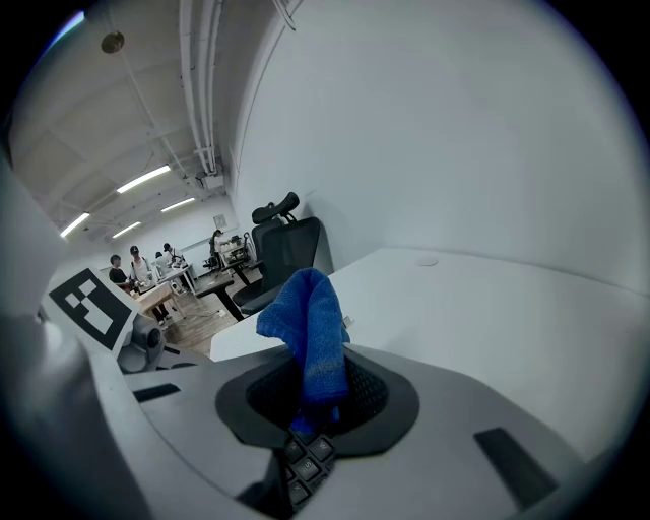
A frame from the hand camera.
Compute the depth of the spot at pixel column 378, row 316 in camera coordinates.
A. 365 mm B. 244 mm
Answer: B.
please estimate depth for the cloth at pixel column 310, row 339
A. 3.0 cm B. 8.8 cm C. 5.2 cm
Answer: B.
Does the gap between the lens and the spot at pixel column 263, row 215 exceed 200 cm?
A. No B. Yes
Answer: A.
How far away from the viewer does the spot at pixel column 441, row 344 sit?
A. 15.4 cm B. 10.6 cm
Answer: A.
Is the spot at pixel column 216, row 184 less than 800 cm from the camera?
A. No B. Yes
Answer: B.
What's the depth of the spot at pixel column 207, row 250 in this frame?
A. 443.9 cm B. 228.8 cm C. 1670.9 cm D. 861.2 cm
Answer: A.
